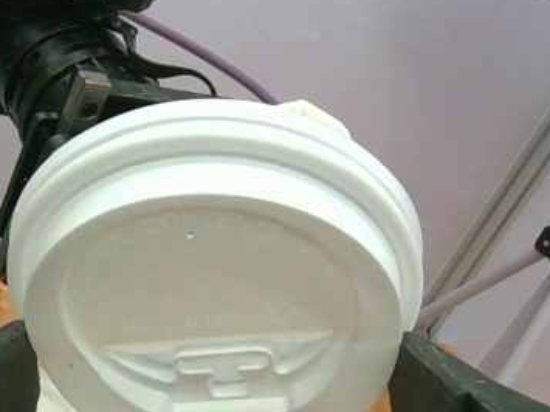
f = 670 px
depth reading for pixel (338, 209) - 119 millimetres.
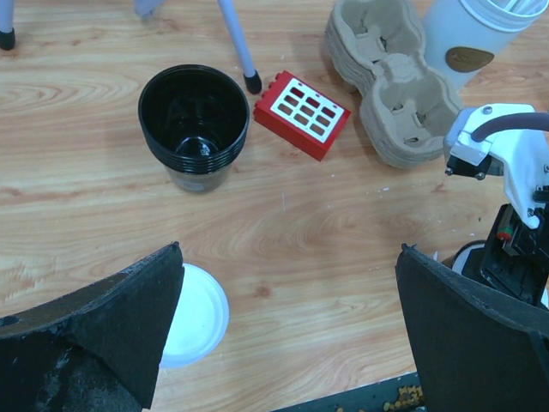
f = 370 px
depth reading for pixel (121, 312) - 96 millimetres.
